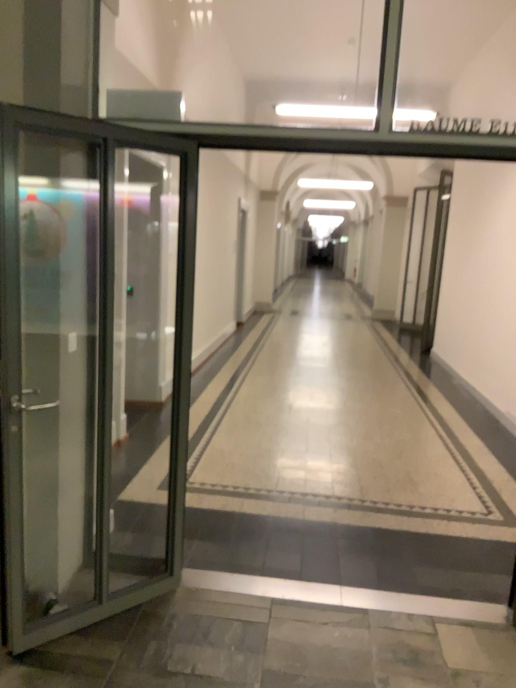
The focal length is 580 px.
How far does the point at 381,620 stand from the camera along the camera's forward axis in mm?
2635

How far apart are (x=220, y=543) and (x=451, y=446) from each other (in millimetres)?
2506

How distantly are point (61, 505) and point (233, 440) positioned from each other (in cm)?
224

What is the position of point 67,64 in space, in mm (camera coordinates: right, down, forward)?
(-807, -1157, 2457)

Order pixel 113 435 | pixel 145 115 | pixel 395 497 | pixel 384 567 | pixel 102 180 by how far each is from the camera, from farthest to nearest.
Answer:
pixel 395 497 > pixel 384 567 > pixel 145 115 > pixel 113 435 > pixel 102 180

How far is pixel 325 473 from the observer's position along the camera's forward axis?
4.30m

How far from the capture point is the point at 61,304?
2.50 meters

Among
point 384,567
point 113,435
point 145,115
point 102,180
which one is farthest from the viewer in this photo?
point 384,567

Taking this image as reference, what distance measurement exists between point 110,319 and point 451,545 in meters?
2.37

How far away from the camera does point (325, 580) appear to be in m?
2.92

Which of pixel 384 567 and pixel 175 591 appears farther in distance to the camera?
pixel 384 567

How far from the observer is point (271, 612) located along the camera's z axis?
2654mm

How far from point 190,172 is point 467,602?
240cm

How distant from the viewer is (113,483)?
3.32m

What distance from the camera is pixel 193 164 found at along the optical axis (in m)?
2.49

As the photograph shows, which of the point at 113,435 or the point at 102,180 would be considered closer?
the point at 102,180

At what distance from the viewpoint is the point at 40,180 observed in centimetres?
227

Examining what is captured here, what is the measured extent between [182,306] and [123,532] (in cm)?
141

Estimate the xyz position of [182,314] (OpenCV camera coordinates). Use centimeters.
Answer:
(-34, -10, 264)

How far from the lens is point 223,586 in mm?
2826

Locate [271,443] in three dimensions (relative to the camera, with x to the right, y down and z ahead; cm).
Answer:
(12, 89, 478)

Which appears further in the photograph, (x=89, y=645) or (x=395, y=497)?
(x=395, y=497)

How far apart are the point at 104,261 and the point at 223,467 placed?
2374 mm
